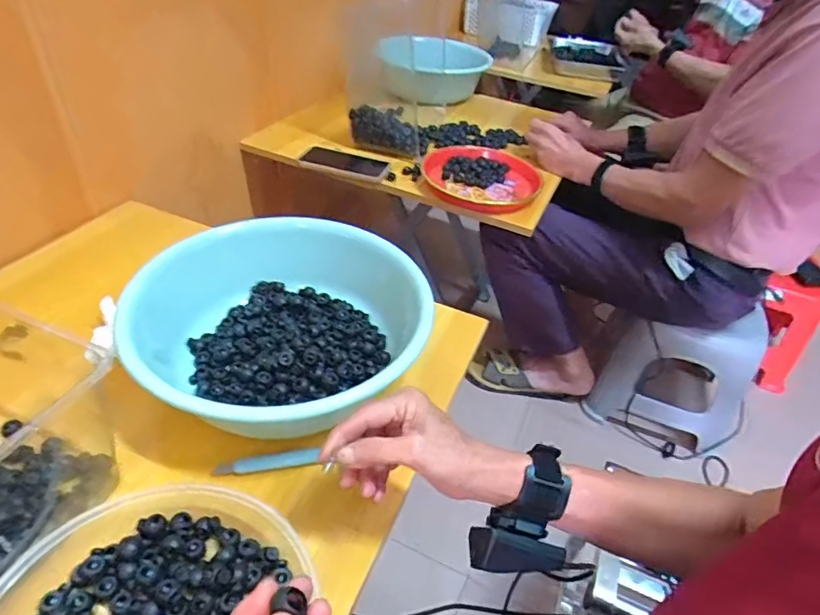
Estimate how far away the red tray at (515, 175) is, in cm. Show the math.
Edge pixels: (421, 169), (541, 188)
Actual size ≈ 22.8 cm
Size in the image = sqrt((541 - 421)^2 + (188 - 169)^2) = 121 px
Focal length ≈ 520 px
Depth = focal length * actual size / size in the image = 520 * 22.8 / 121 = 98.0 cm
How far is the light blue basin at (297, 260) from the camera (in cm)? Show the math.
Edge pixels: (113, 323), (434, 323)
Actual size ≈ 34.4 cm
Size in the image = 434 - 113 = 321 px
Depth = focal length * actual size / size in the image = 520 * 34.4 / 321 = 55.7 cm
